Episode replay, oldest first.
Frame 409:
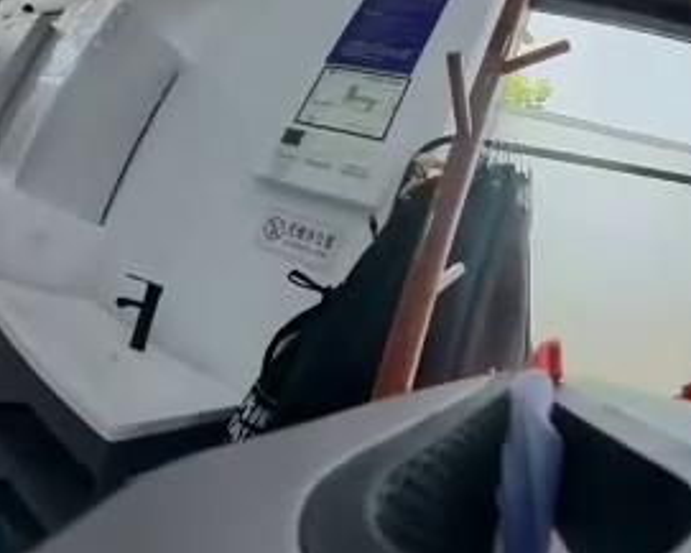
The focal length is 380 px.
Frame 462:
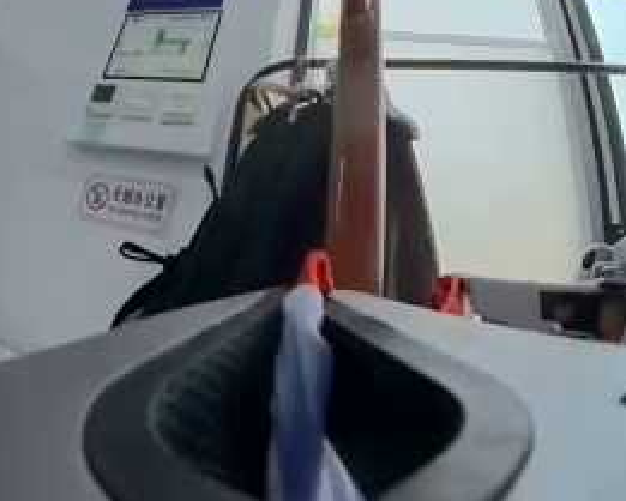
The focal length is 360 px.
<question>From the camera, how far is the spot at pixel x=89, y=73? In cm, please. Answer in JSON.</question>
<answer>{"value_cm": 78.2}</answer>
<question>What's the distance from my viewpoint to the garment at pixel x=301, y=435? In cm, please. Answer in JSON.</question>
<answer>{"value_cm": 10.4}</answer>
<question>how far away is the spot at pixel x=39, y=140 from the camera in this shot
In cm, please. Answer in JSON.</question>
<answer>{"value_cm": 81.3}</answer>
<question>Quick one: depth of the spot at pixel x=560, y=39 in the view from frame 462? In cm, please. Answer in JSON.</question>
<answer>{"value_cm": 96.9}</answer>
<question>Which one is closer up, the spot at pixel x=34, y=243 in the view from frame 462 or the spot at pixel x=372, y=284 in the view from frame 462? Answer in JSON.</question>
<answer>{"value": "spot at pixel x=372, y=284 in the view from frame 462"}</answer>
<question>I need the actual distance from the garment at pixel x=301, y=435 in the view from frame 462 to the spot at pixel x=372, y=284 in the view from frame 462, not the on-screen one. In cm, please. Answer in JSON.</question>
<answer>{"value_cm": 11.1}</answer>
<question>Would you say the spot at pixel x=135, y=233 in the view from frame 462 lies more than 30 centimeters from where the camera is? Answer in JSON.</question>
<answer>{"value": true}</answer>
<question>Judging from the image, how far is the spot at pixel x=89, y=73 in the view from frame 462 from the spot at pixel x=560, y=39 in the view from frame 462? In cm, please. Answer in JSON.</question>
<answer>{"value_cm": 151.8}</answer>
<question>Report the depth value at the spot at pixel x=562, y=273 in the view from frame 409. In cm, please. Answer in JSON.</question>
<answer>{"value_cm": 106.5}</answer>
